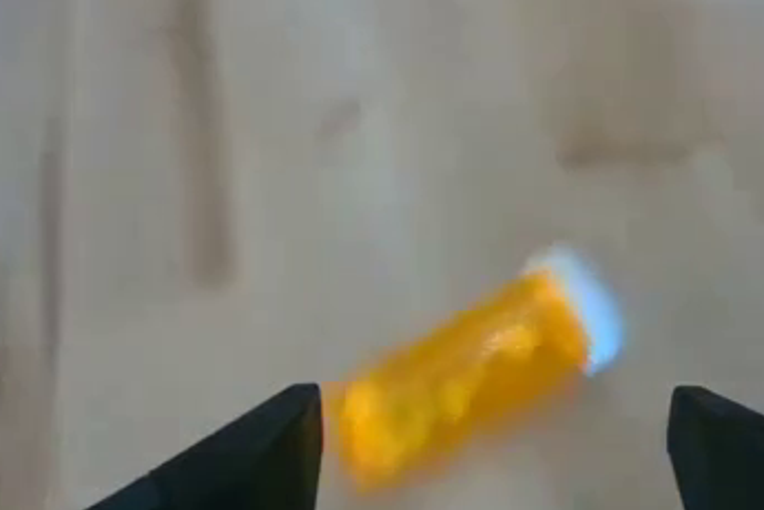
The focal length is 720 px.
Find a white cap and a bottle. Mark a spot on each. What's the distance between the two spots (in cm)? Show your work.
White cap: pixel (556, 260), depth ≈ 17.5 cm
Bottle: pixel (455, 384), depth ≈ 14.7 cm
Gap across the image ≈ 3.7 cm
Depth gap = 17.5 - 14.7 = 2.8 cm
Distance = √(gap across the image² + depth gap²) = √(3.7² + 2.8²) = 4.6 cm
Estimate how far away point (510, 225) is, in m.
0.180
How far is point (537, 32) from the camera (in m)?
0.209
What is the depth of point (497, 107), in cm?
19.6
